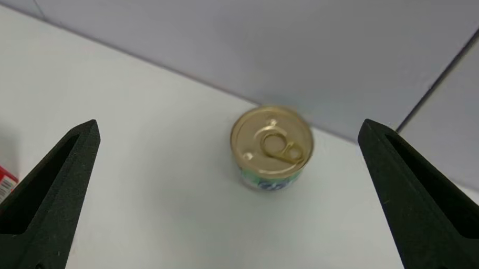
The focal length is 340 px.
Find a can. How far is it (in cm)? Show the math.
Position in the image: (271, 136)
Opposite edges: (260, 107), (286, 186)
Span in the image = √((286 − 260)² + (186 − 107)²) = 83 px
Actual span ≈ 6.8 cm
Depth = focal length × actual span ÷ span in the image = 340 × 6.8 ÷ 83 = 27.9 cm
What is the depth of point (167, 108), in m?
0.345
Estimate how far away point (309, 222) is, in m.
0.279
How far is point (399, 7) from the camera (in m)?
0.184
